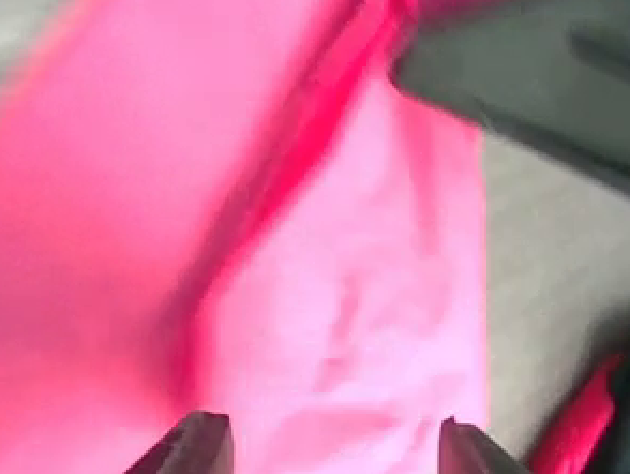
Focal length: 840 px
Q1. In this picture, how far from the camera is the point at <532, 243>?
A: 0.17 metres
B: 0.26 metres
C: 0.07 metres
D: 0.11 metres
A1. B

Q2. The point at <369, 421> or the point at <517, 393>: which one is farther away from the camera?
A: the point at <517, 393>
B: the point at <369, 421>
A2. A

Q3. Is the point at <423, 329> or the point at <136, 453> the nearer one?
A: the point at <136, 453>
B: the point at <423, 329>
A3. A

Q4. What depth does the camera see the point at <429, 3> at?
A: 0.30 metres
B: 0.07 metres
C: 0.18 metres
D: 0.11 metres
A4. C

Q5. How far does the point at <219, 350> lie from the point of view of this shot?
A: 0.50 metres
B: 0.17 metres
C: 0.35 metres
D: 0.24 metres
A5. B

Q6. I'd like to know the distance between the point at <429, 3> and the point at <532, 243>.
A: 0.04 metres
B: 0.10 metres
C: 0.16 metres
D: 0.06 metres
A6. B

